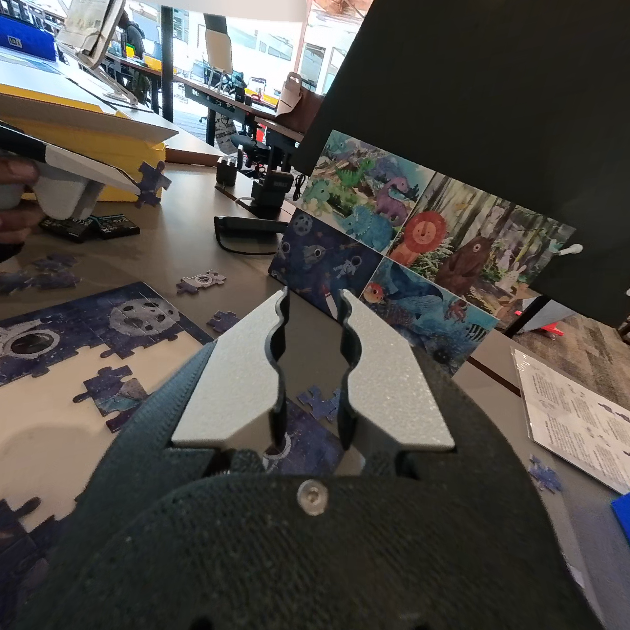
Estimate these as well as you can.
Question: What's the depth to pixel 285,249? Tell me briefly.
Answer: From the lens, pixel 285,249 is about 0.404 meters away.

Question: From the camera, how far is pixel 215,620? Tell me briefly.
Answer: The picture puts pixel 215,620 at a depth of 0.037 meters.

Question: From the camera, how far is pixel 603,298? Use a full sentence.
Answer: The estimated depth of pixel 603,298 from the camera is 0.283 meters.

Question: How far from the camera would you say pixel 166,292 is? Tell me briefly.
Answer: The range from the camera to pixel 166,292 is 0.322 meters.

